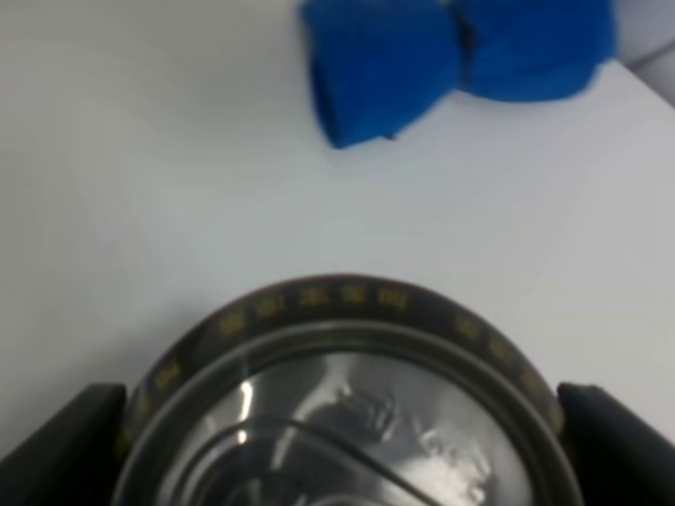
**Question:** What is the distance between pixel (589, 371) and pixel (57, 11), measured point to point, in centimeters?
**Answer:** 34.0

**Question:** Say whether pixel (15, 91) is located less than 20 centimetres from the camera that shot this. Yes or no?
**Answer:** no

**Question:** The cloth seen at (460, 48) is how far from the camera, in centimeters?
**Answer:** 36.7

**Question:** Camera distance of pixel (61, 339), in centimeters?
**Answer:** 37.8

